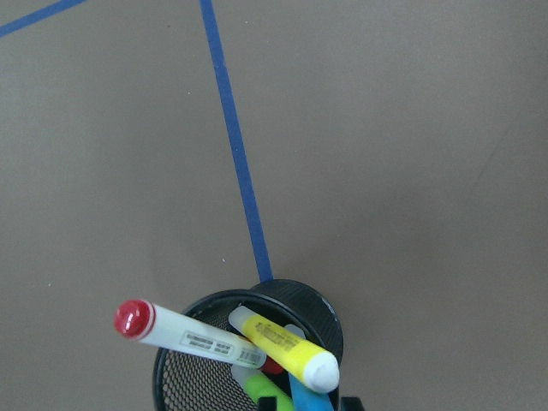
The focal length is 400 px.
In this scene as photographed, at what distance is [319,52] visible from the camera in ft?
0.95

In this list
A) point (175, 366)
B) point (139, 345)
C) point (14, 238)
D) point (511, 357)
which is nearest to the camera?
point (175, 366)

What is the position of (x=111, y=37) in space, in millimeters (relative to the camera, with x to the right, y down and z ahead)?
(-136, -140, 330)

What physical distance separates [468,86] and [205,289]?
0.760 ft

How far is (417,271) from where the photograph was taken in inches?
10.28

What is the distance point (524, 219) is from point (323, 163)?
13.3 cm

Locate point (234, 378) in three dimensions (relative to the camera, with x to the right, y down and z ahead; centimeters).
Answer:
(-2.3, 10.2, 23.2)

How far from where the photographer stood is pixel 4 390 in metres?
0.32

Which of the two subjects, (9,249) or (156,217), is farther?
(9,249)

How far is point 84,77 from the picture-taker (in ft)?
1.09

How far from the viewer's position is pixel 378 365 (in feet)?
0.86

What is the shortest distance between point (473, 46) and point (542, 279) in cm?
15.8

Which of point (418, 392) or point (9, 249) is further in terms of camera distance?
point (9, 249)

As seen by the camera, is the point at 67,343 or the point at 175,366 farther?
the point at 67,343

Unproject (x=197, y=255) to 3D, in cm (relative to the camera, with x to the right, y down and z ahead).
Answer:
(-5.8, 3.9, 29.6)

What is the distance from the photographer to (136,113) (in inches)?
12.55

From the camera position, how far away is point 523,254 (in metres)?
0.25

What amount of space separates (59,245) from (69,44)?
0.566 feet

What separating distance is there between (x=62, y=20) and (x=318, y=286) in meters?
0.31

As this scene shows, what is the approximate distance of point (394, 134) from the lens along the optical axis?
0.27 m

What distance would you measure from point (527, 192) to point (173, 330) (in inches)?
9.02

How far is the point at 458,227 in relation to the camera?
0.26 m

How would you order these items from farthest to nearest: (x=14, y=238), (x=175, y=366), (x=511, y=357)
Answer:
1. (x=14, y=238)
2. (x=511, y=357)
3. (x=175, y=366)
